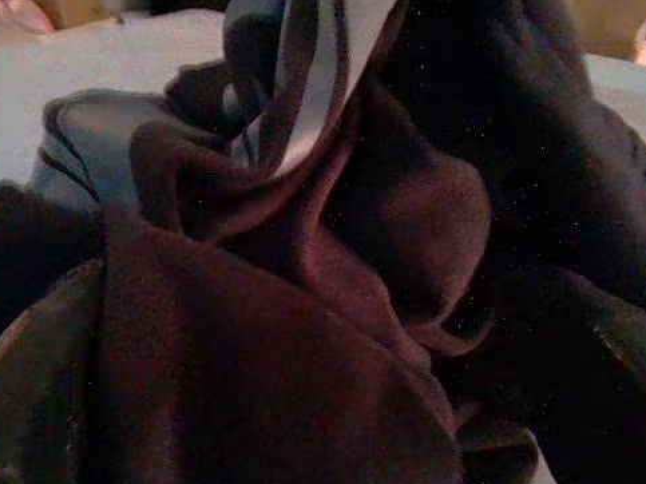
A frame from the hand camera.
Query: Quick check: how far is the spot at (464, 181) from the spot at (151, 475)? Give it in centimetres. Number only.
Result: 8.6
Query: Quick check: how far is the spot at (221, 407) from the spot at (233, 475)? Give it in centimetres. Number only.
Result: 1.0
Query: Quick check: how far is the spot at (484, 12) from the spot at (553, 274)? Give it in centimetres. Number only.
Result: 6.7
Query: In this image, which is closer: the spot at (484, 12) or the spot at (221, 407)?
Result: spot at (221, 407)
Query: Camera-wise, the spot at (464, 181) or the spot at (233, 475), which is closer?
Result: spot at (233, 475)
Query: Can you tell how far the spot at (335, 467) is from the camera? Give it in centimetres. Number only.
Result: 7.7
Query: Say whether the spot at (151, 475) sits closer to the lens than the spot at (553, 274) does. (yes/no)
Result: yes
